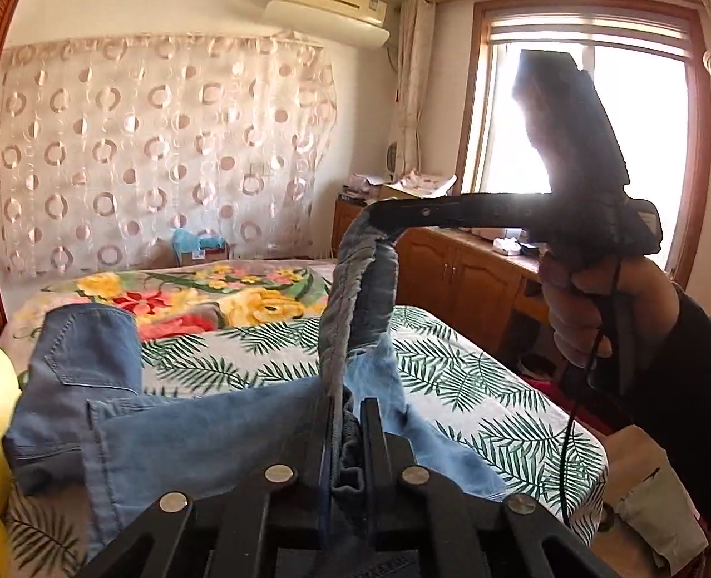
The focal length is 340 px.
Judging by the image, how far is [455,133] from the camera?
2014mm

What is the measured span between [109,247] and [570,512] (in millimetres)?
2280

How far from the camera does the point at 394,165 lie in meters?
2.436

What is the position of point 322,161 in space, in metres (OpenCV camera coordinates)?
(-0.222, -0.897, 2.275)

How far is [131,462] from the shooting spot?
19.1 centimetres

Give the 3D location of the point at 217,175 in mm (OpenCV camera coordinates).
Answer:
(-848, -723, 1934)

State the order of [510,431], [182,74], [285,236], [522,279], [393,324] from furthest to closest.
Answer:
[285,236] → [182,74] → [522,279] → [393,324] → [510,431]

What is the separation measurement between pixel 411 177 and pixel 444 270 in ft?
2.567

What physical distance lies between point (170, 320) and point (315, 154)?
1.612m

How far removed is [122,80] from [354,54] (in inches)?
61.71

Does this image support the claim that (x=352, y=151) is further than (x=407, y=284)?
Yes

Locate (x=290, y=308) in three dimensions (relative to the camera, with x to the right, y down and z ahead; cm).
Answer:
(-23.4, 6.8, 121.4)

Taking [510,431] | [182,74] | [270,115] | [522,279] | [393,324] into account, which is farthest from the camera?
[270,115]

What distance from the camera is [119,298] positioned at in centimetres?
104.5

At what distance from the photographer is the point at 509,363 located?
1552 millimetres

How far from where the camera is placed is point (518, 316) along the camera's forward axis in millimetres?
1445

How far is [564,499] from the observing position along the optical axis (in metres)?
0.265

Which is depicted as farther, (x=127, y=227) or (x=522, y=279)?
(x=127, y=227)

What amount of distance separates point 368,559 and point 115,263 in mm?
2158

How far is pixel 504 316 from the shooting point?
1.453 m

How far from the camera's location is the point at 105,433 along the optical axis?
0.185 meters

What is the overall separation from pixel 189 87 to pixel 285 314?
61.45 inches

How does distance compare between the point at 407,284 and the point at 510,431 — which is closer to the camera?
the point at 510,431
